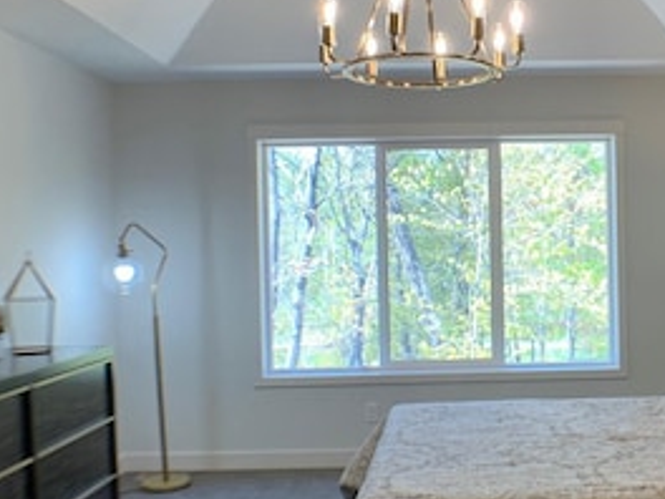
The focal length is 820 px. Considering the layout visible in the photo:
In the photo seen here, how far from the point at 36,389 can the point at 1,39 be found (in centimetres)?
170

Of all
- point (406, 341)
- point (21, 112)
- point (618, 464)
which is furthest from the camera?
point (406, 341)

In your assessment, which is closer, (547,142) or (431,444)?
(431,444)

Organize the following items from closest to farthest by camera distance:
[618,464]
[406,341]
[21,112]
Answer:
[618,464]
[21,112]
[406,341]

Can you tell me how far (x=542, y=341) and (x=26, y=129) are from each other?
3040 millimetres

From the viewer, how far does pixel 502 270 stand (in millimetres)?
4983

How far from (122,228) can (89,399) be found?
1.61 metres

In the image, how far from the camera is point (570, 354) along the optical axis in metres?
4.94

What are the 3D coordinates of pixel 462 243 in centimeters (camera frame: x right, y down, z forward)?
(82, -4, 503)

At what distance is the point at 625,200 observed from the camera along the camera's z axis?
4770 mm

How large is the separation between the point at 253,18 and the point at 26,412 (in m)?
2.33

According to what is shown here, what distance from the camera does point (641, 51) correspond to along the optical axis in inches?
171

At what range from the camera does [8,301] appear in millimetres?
4009

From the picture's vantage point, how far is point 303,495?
456 centimetres

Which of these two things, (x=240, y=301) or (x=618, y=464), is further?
(x=240, y=301)

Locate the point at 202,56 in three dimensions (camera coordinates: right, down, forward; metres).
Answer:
(-0.67, -1.06, 4.76)

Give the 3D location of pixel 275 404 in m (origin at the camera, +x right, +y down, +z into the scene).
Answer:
(-0.31, 0.95, 5.14)

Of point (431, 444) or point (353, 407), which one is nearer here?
point (431, 444)

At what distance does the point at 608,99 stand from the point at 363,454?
110 inches

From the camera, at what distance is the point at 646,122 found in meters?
4.76

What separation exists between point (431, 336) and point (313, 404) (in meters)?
0.83

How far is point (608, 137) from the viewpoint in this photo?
4829 millimetres

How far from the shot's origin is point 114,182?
17.3ft
